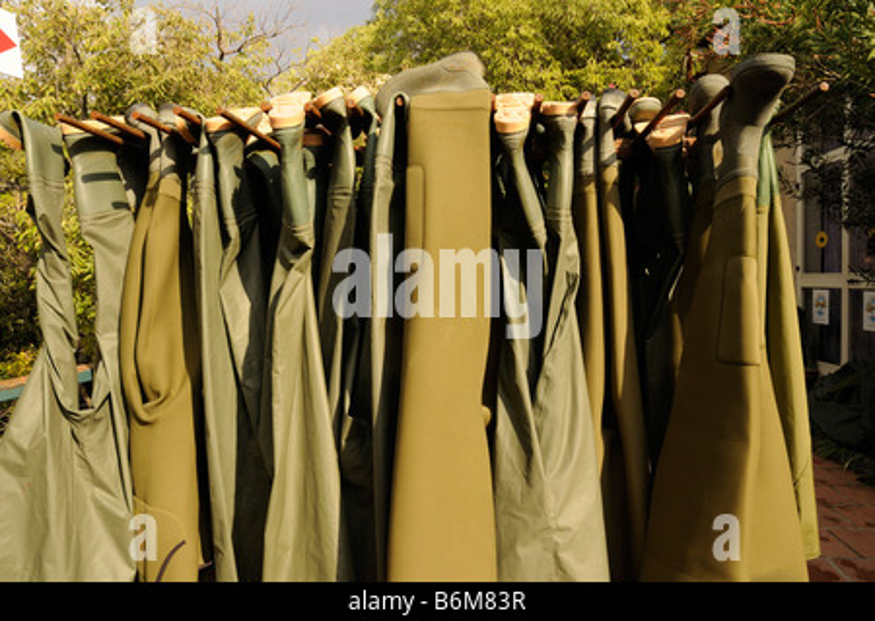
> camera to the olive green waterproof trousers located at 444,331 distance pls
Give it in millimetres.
1451 millimetres
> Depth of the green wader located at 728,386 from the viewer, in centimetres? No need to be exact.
135 centimetres
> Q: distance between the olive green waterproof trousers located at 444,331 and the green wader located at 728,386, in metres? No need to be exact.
0.63 metres
